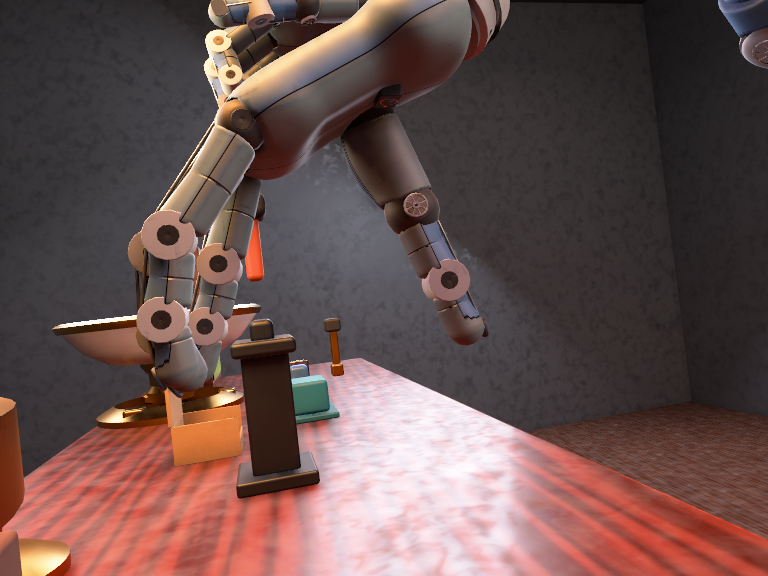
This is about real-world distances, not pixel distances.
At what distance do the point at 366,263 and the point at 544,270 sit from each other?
1.232 meters

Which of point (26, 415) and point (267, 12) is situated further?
point (26, 415)

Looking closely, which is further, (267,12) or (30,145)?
(30,145)

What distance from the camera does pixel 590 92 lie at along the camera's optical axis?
3864 mm

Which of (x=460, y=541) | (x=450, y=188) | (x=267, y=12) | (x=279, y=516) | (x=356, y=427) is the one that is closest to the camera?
(x=460, y=541)

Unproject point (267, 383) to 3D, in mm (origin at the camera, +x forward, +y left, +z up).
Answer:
(686, 146, -120)

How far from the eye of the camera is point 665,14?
12.451 ft

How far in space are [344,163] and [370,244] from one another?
53.3 cm

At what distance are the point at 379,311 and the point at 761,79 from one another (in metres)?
2.600

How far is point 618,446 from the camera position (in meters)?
3.110

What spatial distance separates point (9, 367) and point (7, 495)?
3403mm

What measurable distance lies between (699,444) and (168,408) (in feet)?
9.983

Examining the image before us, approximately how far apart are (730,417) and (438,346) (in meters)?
1.867

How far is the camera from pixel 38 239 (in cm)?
303.8

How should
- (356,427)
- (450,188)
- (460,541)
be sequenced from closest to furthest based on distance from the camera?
(460,541) → (356,427) → (450,188)

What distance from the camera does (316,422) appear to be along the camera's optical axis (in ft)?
3.402

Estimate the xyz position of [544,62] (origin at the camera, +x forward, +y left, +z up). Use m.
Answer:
(3.793, -1.110, 1.559)

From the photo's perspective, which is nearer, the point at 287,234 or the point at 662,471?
the point at 662,471

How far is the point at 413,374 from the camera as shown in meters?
3.487

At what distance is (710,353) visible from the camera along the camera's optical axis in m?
3.730

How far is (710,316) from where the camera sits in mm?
3697

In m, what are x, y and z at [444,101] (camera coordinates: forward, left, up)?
(3.614, -0.399, 1.229)

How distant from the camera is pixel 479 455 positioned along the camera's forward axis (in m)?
0.720
